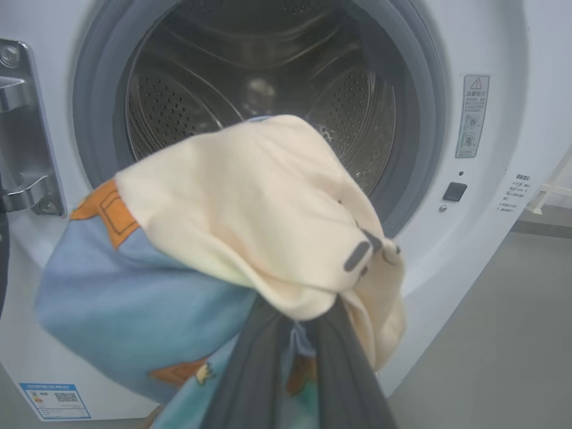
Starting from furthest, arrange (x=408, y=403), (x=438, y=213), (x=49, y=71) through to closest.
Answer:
(x=408, y=403) → (x=438, y=213) → (x=49, y=71)

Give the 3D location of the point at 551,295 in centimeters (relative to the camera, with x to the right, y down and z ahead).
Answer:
(91.7, 28.4, 94.3)

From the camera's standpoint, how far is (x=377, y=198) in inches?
13.29

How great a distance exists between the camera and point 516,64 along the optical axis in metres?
0.232

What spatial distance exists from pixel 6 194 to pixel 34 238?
6.6 centimetres

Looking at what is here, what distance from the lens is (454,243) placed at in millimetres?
341

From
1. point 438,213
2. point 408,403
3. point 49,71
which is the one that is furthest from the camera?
point 408,403

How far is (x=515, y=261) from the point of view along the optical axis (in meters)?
1.099

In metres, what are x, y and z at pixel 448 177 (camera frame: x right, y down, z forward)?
(0.173, -0.040, 0.301)

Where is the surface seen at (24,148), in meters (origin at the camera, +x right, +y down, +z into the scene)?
(-0.197, -0.050, 0.223)

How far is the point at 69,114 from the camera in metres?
0.222

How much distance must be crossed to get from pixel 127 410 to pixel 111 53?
470mm

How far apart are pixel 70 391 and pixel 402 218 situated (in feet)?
1.558

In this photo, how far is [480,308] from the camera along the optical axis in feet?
2.747

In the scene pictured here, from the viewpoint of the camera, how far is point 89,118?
0.225 meters

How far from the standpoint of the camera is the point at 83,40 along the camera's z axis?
200 millimetres

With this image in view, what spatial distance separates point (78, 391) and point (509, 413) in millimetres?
781

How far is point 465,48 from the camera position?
0.230 m

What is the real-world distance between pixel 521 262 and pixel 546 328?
369mm

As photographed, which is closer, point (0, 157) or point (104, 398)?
point (0, 157)

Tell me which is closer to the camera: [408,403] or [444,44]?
[444,44]

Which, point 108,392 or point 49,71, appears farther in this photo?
point 108,392

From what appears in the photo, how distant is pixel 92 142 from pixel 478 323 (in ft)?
3.116
